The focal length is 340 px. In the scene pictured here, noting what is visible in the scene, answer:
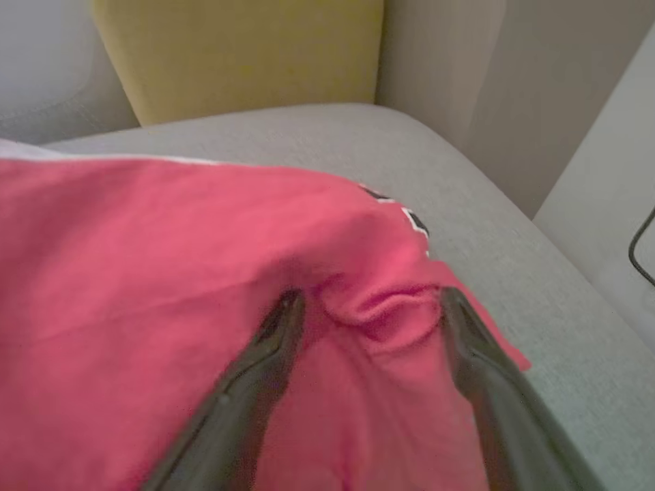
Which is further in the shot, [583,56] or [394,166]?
[583,56]

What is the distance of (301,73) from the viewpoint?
16.14 inches

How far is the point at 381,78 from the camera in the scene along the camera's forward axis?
0.464 meters

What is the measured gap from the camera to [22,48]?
17.70 inches

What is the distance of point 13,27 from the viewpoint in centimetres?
46.8

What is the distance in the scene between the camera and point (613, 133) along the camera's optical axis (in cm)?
42.6

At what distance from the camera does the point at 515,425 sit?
58mm

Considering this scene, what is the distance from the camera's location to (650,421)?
0.433ft

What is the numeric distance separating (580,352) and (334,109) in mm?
296

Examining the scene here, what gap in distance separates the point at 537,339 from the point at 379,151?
0.192m

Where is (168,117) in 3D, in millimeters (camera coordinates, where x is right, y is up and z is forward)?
(-176, 141, 406)

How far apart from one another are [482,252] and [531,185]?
0.379m

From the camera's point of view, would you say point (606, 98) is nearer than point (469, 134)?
No

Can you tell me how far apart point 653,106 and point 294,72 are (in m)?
0.437

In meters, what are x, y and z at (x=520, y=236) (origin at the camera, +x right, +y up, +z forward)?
(0.130, 0.007, 0.215)

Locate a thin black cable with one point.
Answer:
(633, 251)

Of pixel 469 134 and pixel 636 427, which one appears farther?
pixel 469 134

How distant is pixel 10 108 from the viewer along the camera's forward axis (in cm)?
39.7
